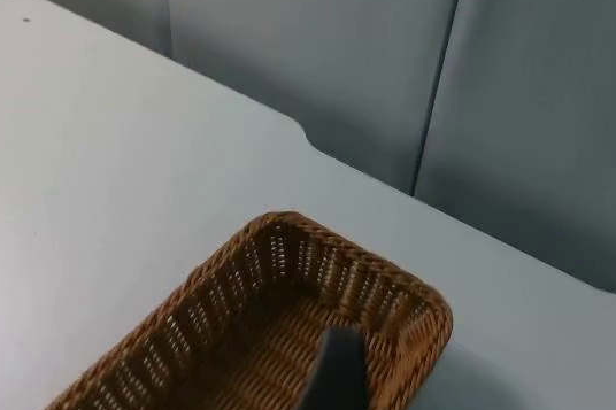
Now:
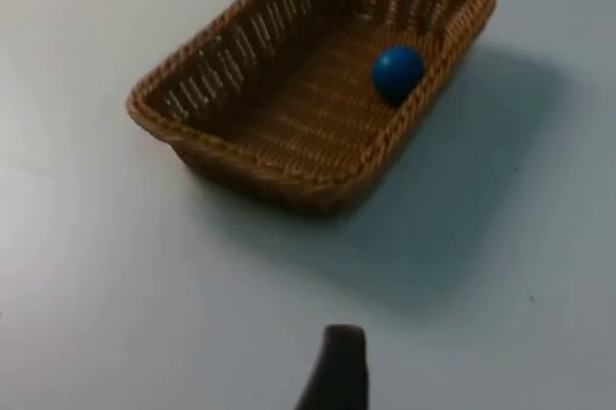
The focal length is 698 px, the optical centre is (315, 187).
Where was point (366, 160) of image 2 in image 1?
out of view
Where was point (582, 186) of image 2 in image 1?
out of view
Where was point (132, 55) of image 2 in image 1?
[62, 322]
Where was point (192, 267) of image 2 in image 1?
out of view
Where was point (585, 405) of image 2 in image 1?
out of view
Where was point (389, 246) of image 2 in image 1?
out of view
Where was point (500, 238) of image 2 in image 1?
out of view
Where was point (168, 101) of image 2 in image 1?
out of view
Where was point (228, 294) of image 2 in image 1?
out of view
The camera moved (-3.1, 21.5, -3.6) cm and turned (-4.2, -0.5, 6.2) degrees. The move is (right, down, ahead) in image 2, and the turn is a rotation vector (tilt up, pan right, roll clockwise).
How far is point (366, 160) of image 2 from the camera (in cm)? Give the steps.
Match in image 1: out of view, so can't triangulate
Depth ≈ 47.6 cm
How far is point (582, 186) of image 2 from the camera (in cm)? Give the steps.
Match in image 1: out of view, so can't triangulate
Depth ≈ 53.3 cm
